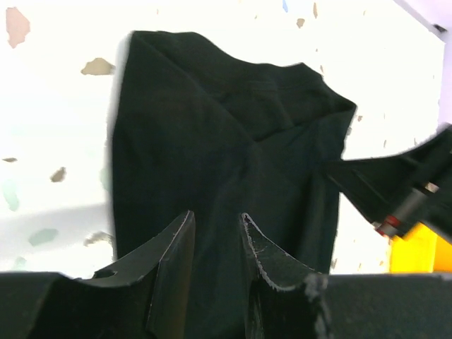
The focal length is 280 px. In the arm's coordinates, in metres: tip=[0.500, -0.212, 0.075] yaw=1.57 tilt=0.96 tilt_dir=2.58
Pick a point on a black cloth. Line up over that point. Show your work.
Black cloth: pixel (220, 137)
Spot straight below the gripper: (166, 201)
Gap right in the picture ≈ 0.044 m
Gap up in the picture ≈ 0.046 m
Picture right, in the arm's axes = (cos(yaw), sin(yaw)) = (cos(1.57), sin(1.57)) = (0.001, 1.000)
Picture up, in the arm's axes = (-sin(yaw), cos(yaw)) = (-1.000, 0.001)
Move = gap right × picture right + gap up × picture up = 0.044 × (0.001, 1.000) + 0.046 × (-1.000, 0.001) = (-0.046, 0.044) m
Goal = tip + move = (0.500, -0.212) + (-0.046, 0.044) = (0.454, -0.168) m
Length of the move = √((-0.046)² + 0.044²) = 0.064 m
Already lined up (within 0.02 m)? 0.064 ≥ 0.02, so no
